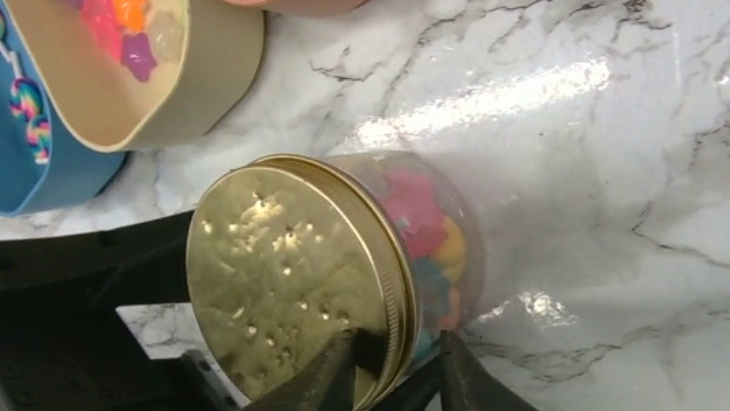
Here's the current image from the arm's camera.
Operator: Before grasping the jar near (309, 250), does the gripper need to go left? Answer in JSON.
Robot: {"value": true}
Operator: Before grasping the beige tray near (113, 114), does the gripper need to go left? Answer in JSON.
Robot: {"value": true}
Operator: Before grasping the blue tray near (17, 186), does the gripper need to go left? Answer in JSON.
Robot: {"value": true}
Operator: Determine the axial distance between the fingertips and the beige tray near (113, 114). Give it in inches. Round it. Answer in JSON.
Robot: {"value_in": 5}
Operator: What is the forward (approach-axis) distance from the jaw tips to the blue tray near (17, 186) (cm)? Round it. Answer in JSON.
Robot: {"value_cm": 15}
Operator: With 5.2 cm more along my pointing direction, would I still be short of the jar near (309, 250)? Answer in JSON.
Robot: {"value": false}
